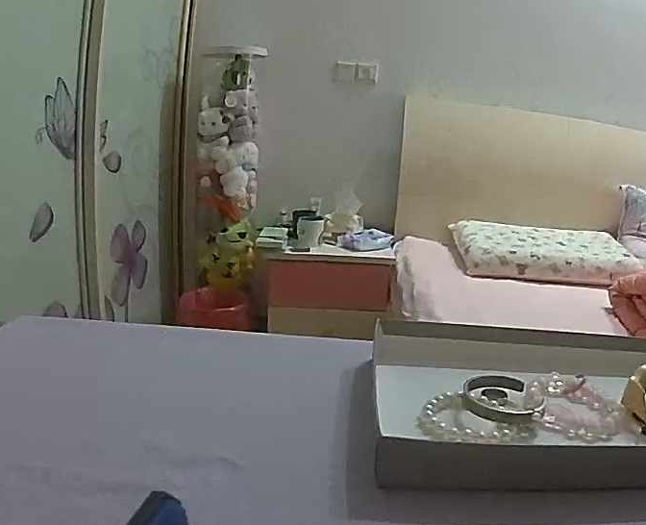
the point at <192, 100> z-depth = 7.3 ft
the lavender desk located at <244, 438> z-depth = 1.2 ft
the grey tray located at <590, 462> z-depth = 1.0 ft
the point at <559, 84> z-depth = 7.3 ft
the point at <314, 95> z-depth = 7.5 ft
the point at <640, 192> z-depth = 7.0 ft
